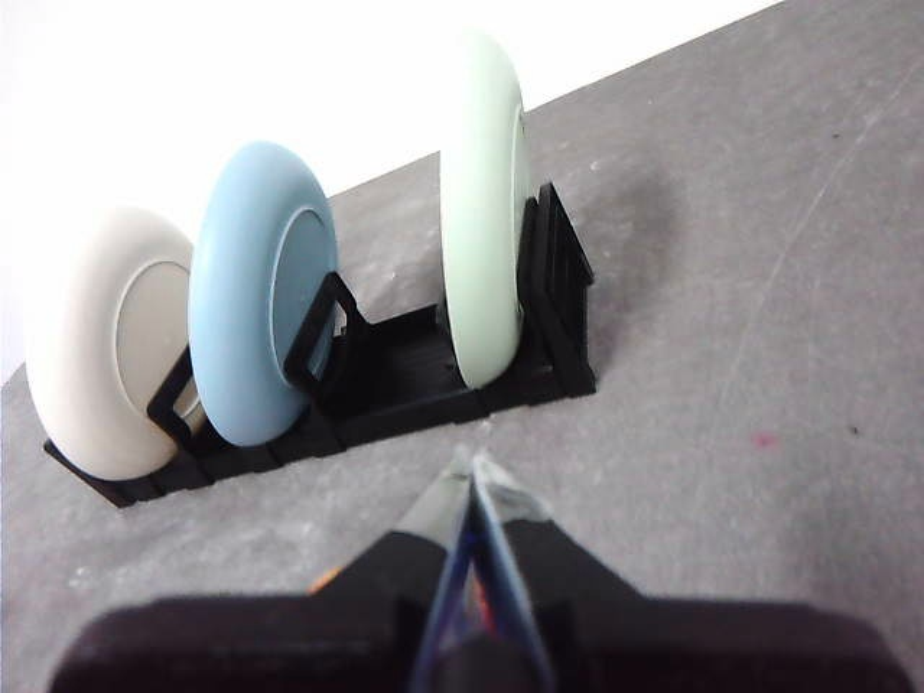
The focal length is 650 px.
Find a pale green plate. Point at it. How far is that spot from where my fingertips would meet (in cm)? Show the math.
Where the fingertips would meet: pixel (473, 470), depth ≈ 13.4 cm
Pale green plate: pixel (482, 201), depth ≈ 28.8 cm
Forward = object depth − fingertip depth = 28.8 − 13.4 = 15.4 cm
Right of the fingertips ≈ 0.4 cm
Down from the fingertips ≈ -8.9 cm
Straight-line distance = √(forward² + right² + down²) = √(15.4² + 0.4² + (-8.9)²) = 17.8 cm
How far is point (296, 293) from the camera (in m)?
0.420
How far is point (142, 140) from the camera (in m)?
0.852
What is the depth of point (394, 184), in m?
0.775
